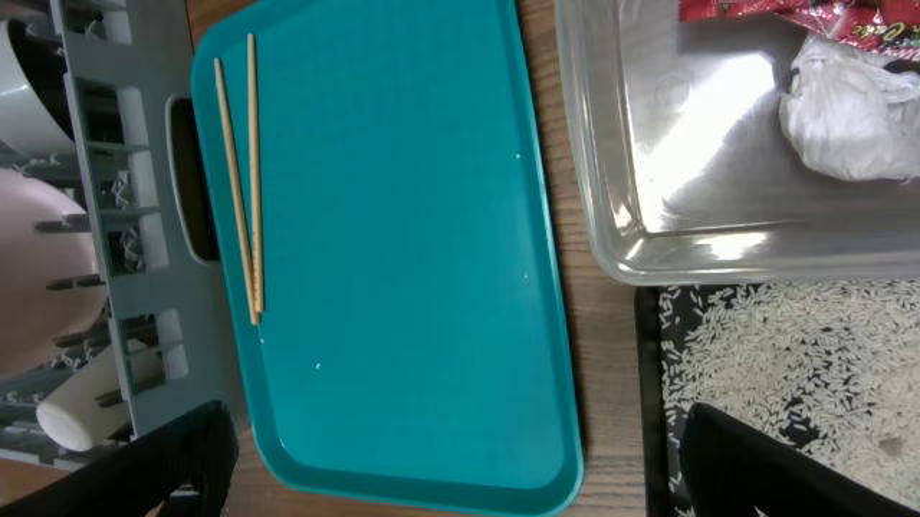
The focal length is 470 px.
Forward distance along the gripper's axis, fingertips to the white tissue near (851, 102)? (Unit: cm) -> Roughly 14.5 cm
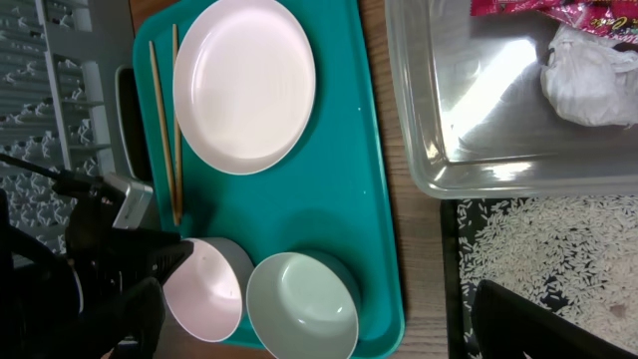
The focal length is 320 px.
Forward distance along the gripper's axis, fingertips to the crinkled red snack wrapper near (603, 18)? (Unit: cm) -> Roughly 14.8 cm
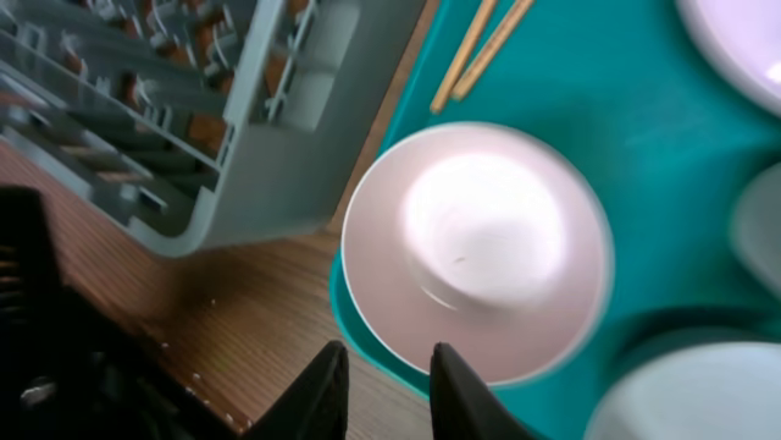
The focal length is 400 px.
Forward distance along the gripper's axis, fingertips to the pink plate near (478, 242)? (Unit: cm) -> Roughly 12.2 cm
